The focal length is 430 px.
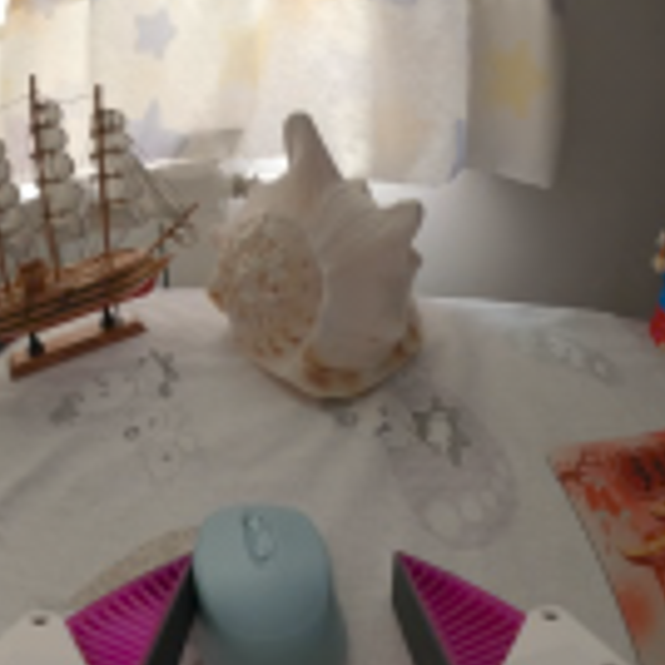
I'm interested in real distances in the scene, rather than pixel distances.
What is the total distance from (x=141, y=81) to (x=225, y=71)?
123 millimetres

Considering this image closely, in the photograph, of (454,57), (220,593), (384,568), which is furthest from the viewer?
(454,57)

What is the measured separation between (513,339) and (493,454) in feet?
0.565

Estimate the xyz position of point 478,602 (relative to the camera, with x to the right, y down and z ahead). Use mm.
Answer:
(46, 78, 106)

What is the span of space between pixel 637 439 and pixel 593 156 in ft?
1.767

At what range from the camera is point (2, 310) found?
0.834ft

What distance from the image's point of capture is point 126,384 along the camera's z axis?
0.975ft

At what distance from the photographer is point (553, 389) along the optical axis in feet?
1.121

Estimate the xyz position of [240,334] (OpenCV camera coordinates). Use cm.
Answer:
(-7.3, 0.1, 34.2)

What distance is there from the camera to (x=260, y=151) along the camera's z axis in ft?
1.792

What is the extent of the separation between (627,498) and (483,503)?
0.122 metres

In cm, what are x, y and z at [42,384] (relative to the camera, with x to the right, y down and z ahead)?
(-22.7, 3.4, 28.4)

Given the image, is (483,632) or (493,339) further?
(493,339)

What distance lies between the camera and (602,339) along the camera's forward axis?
17.19 inches

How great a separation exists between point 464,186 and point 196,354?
498 mm

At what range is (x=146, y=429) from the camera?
25.9 centimetres

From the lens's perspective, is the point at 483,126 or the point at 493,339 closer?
the point at 493,339

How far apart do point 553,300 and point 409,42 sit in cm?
52.6

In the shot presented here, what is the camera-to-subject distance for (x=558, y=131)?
1.665 feet

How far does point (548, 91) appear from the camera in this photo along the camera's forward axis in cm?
47.7

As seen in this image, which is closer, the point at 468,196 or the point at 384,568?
the point at 384,568

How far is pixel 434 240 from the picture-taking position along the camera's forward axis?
676 mm

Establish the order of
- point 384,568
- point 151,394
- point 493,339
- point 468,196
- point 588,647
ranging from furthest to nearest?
point 468,196
point 493,339
point 151,394
point 384,568
point 588,647
